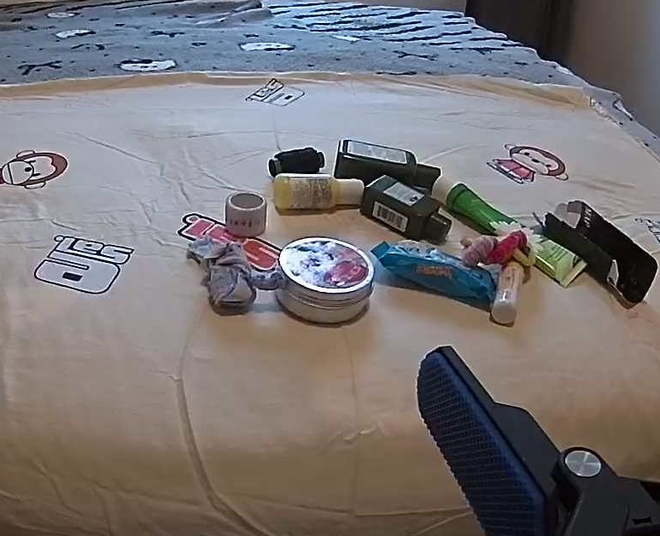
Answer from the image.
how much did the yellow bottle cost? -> Can't tell the yellow bottle's price from a photo.
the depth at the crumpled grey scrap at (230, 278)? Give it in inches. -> 13.7
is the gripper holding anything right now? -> No, the visible jaw doesn't appear to be holding or touching anything.
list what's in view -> A round metal tin, a roll of tape, a crumpled grey cloth, a small black spool-like item, a yellow bottle, two dark bottles, a green tube, a blue packet, a small white tube, a pink and white bundle, an open black box, a cream cartoon-print sheet, a grey patterned cover and part of the gripper.
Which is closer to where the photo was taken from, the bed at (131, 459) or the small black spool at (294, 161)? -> bed
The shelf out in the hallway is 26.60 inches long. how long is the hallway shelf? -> 26.60 inches
